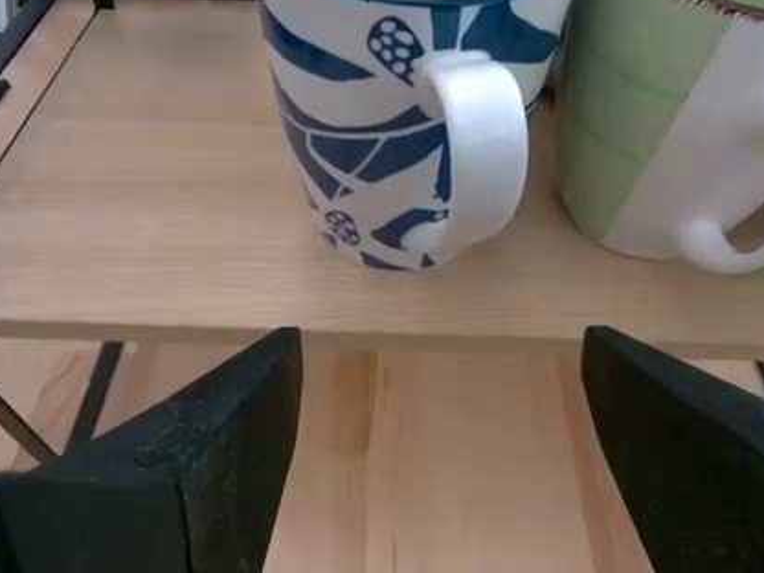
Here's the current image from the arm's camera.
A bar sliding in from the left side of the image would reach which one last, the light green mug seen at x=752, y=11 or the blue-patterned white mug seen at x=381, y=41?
The light green mug.
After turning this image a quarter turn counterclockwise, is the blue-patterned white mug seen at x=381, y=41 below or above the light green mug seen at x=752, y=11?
Below.
